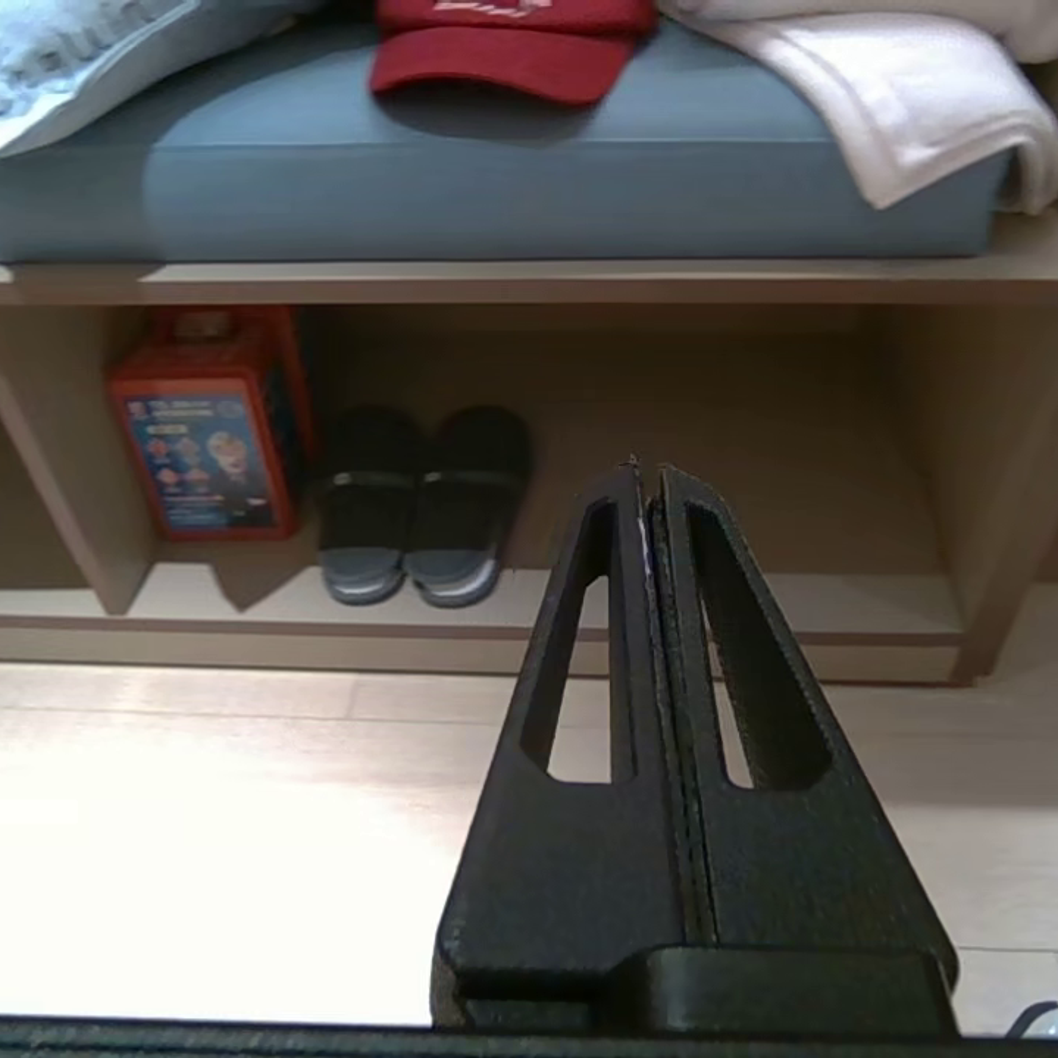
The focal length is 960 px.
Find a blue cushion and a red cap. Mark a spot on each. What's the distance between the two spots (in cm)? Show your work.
Blue cushion: pixel (249, 166), depth ≈ 62.4 cm
Red cap: pixel (550, 49), depth ≈ 61.7 cm
Offset across the image ≈ 20.9 cm
Depth offset = 62.4 - 61.7 = 0.7 cm
Total distance = sqrt(offset across the image^2 + depth offset^2) = sqrt(20.9^2 + 0.7^2) = 20.9 cm
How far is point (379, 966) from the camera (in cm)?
74.7
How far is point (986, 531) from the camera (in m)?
0.817
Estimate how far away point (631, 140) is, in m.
0.609
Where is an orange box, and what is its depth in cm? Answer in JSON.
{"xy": [203, 391], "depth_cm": 86.1}
